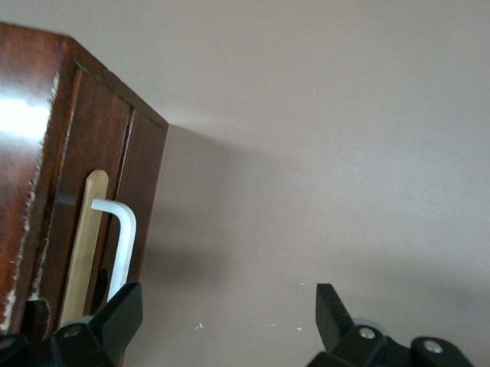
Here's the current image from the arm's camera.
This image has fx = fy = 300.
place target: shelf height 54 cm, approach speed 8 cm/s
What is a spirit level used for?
A spirit level is used to check whether a surface is level or upright.
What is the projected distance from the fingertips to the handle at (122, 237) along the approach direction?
1.9 inches
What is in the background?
The background is a plain, pale greyish wall with a few small marks.
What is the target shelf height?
The target shelf height is 54 cm.
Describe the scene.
A dark brown wooden cabinet with worn, chipped edges stands on the left, seen at a tilt. A curved white handle is mounted on a pale wooden strip on its front. Two black gripper fingers reach in from the bottom, and a plain pale wall fills the rest of the view.
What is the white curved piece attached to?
It is attached to a pale wooden strip on the front of the brown cabinet.
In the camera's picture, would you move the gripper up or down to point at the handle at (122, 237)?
Up
